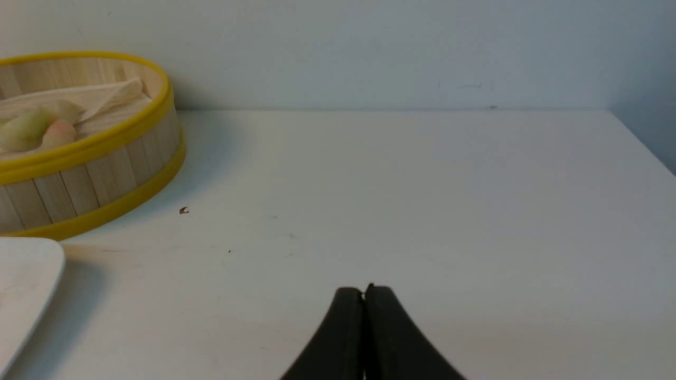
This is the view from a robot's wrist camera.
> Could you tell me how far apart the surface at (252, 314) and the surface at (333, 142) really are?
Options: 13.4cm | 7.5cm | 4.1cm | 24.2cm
24.2cm
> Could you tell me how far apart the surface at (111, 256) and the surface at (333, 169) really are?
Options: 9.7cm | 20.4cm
20.4cm
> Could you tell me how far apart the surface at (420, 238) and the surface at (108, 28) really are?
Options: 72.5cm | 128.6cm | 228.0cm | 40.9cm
40.9cm
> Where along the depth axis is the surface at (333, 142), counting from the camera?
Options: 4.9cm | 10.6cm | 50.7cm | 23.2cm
50.7cm
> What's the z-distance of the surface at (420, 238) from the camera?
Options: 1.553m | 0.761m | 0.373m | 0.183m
0.373m
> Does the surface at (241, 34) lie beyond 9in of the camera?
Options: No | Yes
Yes
